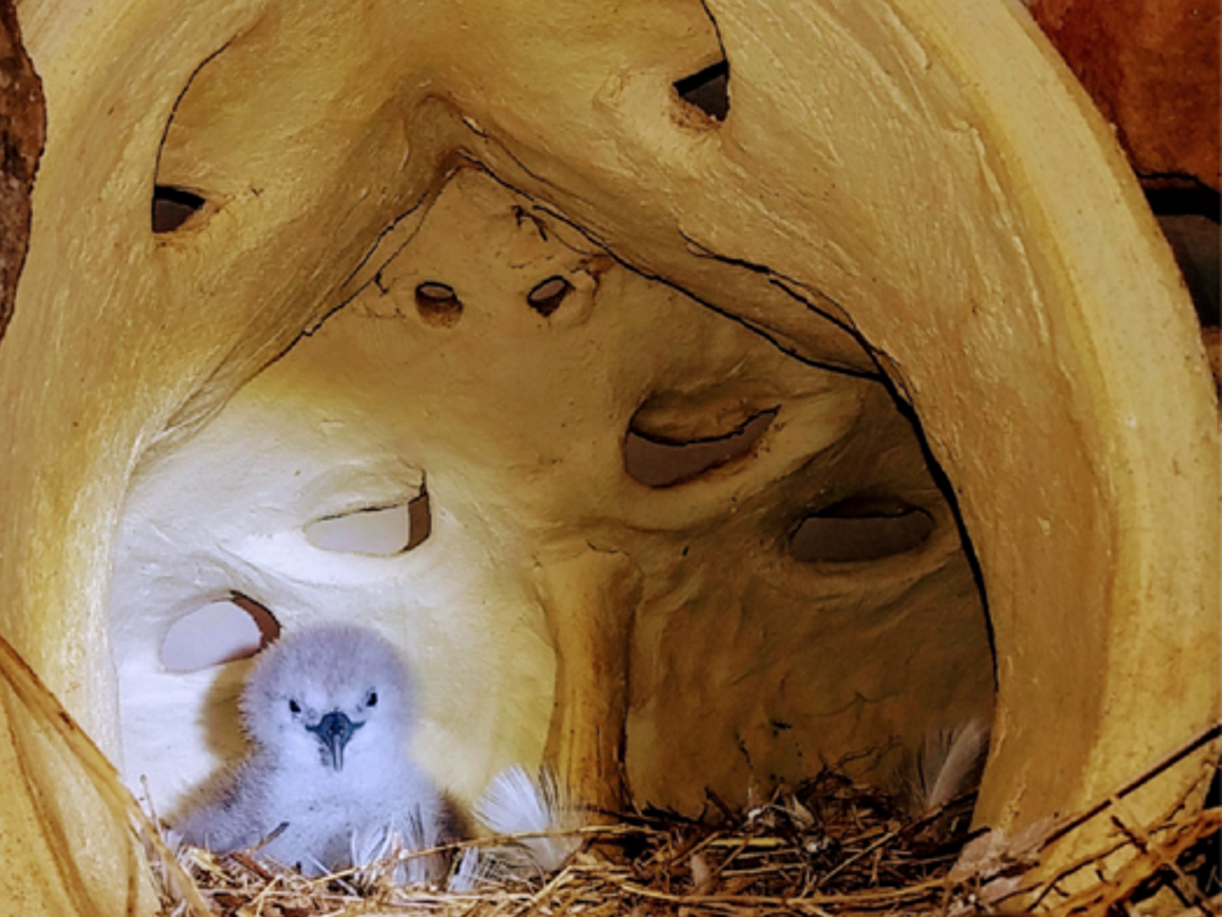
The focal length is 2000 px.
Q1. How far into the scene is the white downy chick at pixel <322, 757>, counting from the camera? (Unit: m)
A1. about 1.051 m

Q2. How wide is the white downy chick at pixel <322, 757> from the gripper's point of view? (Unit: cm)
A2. about 11.5 cm

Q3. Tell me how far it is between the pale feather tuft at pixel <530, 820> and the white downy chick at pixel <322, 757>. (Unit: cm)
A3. about 17.6 cm

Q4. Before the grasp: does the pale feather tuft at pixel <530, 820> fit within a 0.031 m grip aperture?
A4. no

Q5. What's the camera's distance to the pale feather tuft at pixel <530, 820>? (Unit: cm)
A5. about 91.3 cm

